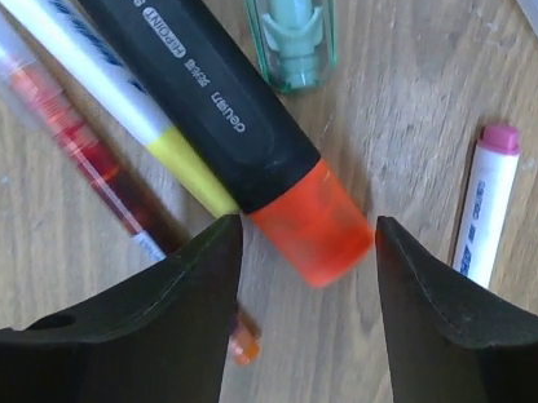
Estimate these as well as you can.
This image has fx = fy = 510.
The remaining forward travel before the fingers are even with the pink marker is 15 millimeters.
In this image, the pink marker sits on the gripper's right.
